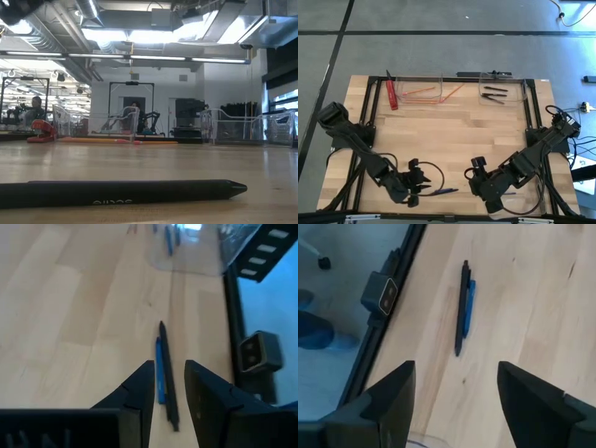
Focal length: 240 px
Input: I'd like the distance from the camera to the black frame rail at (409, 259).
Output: 36.5cm
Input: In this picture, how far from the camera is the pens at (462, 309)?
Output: 34.5cm
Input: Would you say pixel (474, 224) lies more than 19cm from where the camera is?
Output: Yes
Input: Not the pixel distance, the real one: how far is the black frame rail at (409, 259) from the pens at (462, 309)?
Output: 11.5cm
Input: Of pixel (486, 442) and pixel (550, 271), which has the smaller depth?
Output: Pixel (486, 442)
